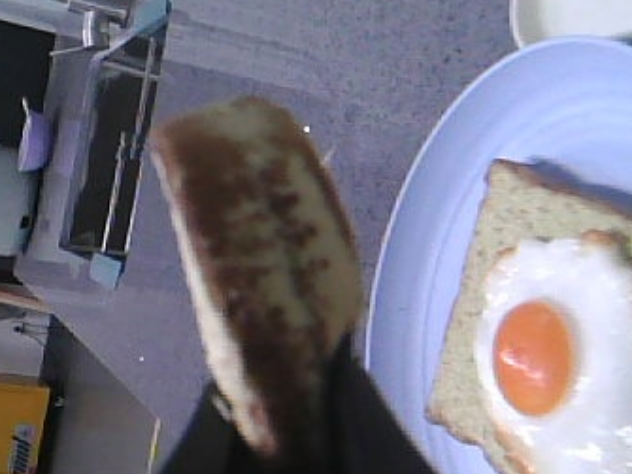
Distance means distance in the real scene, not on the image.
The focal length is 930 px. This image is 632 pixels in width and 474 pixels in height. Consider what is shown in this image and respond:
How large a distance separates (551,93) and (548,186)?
0.041 m

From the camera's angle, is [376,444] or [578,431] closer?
[376,444]

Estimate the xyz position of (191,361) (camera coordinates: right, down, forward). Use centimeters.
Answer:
(-10.7, 10.7, 80.1)

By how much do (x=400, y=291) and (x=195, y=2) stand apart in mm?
651

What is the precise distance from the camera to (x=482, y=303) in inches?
14.56

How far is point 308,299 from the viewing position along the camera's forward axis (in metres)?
0.101

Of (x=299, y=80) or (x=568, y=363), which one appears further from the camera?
(x=299, y=80)

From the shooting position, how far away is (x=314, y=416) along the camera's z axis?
0.099 m

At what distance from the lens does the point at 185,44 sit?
3.309 ft

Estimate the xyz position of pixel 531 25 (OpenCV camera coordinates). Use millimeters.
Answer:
(92, -90, 399)

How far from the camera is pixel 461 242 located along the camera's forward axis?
0.426 metres

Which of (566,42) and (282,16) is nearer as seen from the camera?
(566,42)

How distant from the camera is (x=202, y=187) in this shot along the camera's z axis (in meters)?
0.099

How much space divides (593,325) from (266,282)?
220 millimetres

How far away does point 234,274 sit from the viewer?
98 mm

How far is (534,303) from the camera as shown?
322 mm

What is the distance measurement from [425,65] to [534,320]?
0.221 metres

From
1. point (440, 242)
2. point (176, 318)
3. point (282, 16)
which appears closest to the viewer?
point (440, 242)

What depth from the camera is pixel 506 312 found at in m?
0.339

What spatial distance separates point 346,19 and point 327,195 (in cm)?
52.7

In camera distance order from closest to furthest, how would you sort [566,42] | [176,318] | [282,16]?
[566,42]
[282,16]
[176,318]

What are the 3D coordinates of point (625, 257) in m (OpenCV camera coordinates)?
(0.096, 0.006, 0.294)
